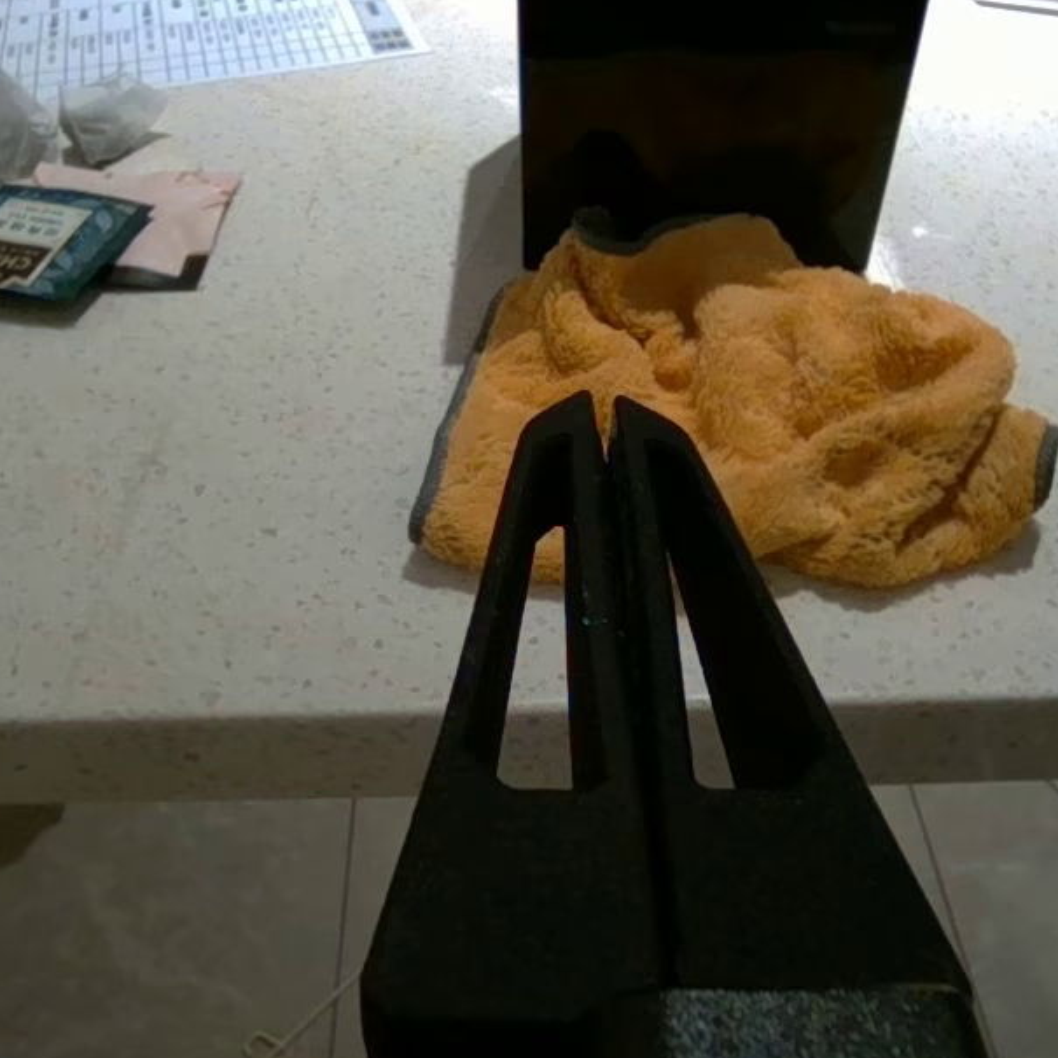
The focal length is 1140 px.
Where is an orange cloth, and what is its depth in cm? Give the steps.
Location: (826, 375)
Edges: (465, 385), (1029, 412)
Size in the image = √((1029 - 465)² + (412 - 385)²) = 565 px
Real size ≈ 17.3 cm
Depth = focal length × real size / size in the image = 1140 × 17.3 / 565 = 34.9 cm
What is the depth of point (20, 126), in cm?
50.0
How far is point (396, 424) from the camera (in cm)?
37.4
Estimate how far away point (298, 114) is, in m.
0.558
